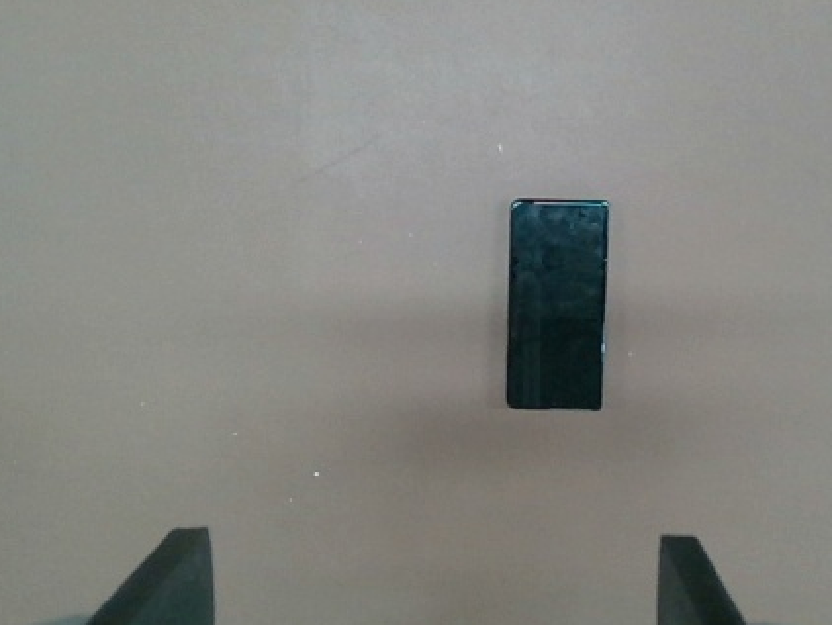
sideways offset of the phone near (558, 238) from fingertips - 6.3 cm right
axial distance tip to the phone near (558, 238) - 39.9 cm
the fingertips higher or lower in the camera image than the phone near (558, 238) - lower
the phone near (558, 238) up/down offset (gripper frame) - 4.1 cm up
